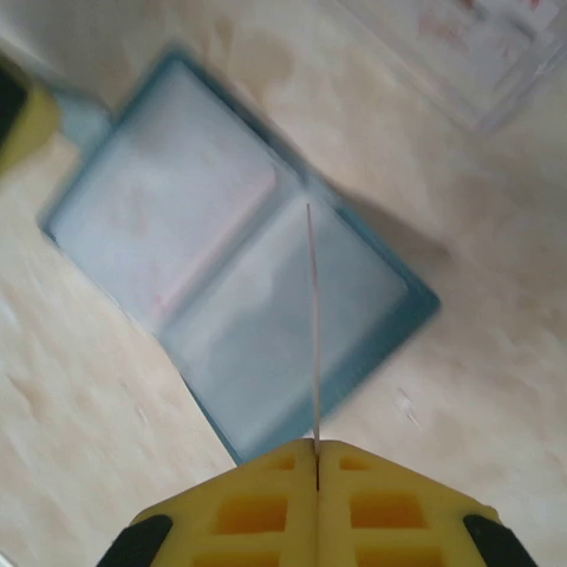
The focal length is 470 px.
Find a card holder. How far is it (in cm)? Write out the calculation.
Pixel: (234, 295)
Endpoints: (103, 138), (350, 393)
Span in pixels = √((350 − 103)² + (393 − 138)²) = 355 px
Real span ≈ 14.9 cm
Distance from the camera = focal length × real span / span in pixels = 470 × 14.9 / 355 = 19.7 cm
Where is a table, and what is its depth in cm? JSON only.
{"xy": [553, 354], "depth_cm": 19.3}
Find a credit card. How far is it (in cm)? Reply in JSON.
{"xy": [169, 177], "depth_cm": 19.0}
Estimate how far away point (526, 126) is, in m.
0.18
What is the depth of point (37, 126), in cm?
14.7
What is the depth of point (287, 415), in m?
0.18
